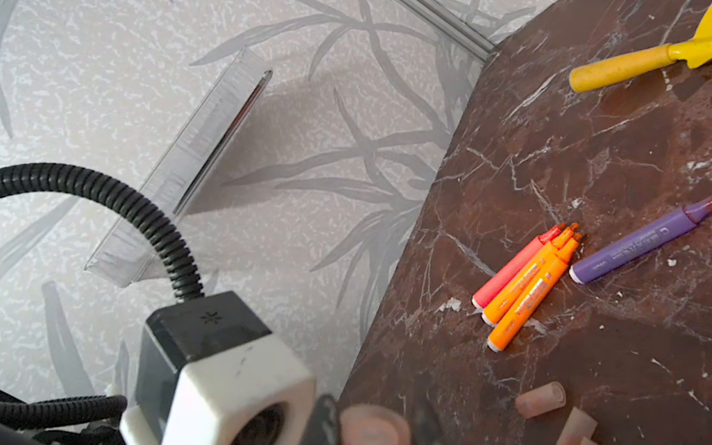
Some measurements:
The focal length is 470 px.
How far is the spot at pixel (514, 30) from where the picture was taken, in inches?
Its depth is about 32.8 inches.
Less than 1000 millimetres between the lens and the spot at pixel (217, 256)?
Yes.
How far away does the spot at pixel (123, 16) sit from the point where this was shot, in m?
Looks like 0.734 metres.
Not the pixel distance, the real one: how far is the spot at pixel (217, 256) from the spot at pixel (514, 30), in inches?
It's about 25.4 inches.
